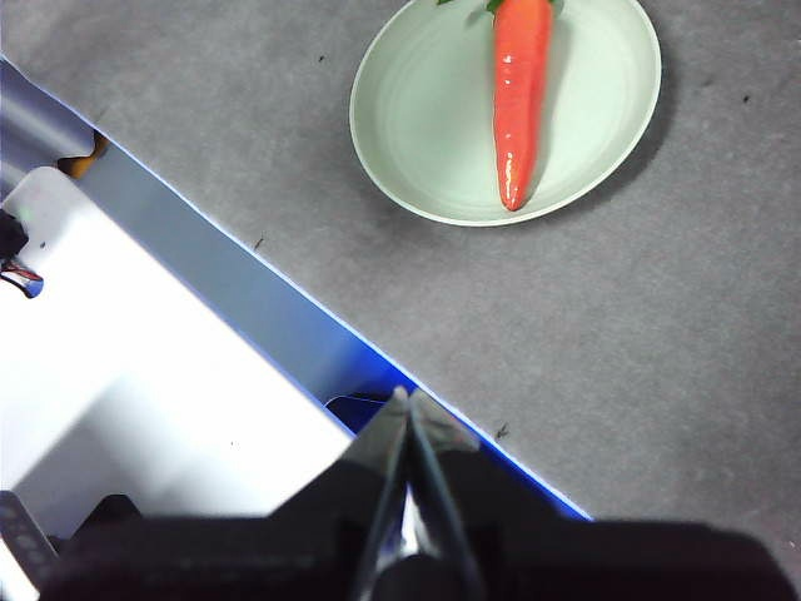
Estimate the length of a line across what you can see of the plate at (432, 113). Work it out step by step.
True size: about 19.3 cm
Edges: (351, 113), (652, 113)
Size in pixels = 652 - 351 = 301 px
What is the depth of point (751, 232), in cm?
31.7
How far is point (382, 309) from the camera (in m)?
0.368
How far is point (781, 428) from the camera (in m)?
0.285
